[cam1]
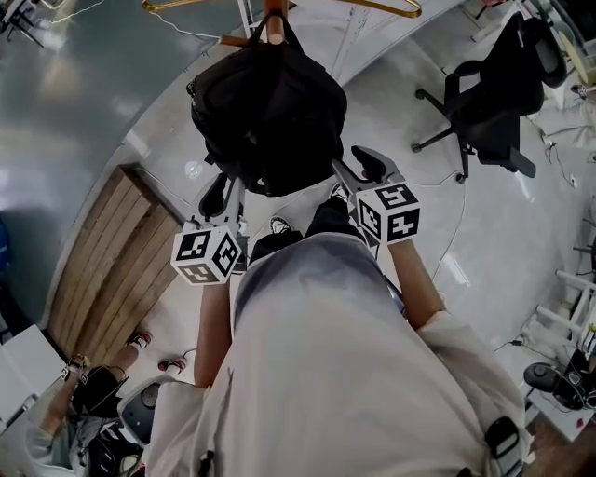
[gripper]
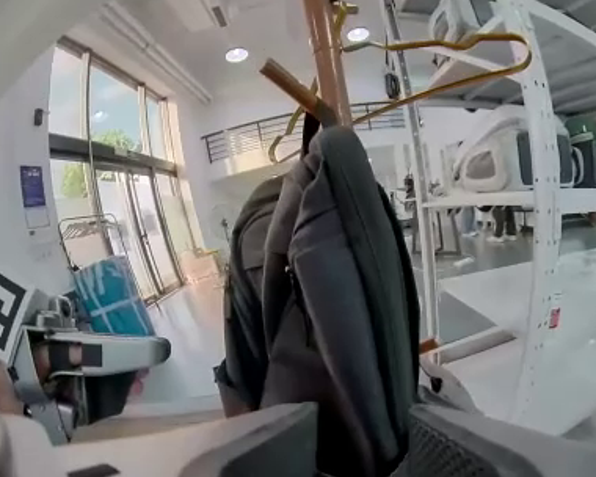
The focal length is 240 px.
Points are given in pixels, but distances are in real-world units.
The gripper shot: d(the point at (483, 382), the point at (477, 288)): 47.7 cm
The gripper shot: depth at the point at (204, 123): 617.6 cm
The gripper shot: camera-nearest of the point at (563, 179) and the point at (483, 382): The point at (563, 179)
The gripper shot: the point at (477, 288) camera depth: 72.6 cm
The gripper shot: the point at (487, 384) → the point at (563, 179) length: 90.0 cm
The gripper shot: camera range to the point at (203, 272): 497.5 cm
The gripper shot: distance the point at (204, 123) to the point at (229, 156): 119.1 cm
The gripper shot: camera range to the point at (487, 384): 68.2 cm
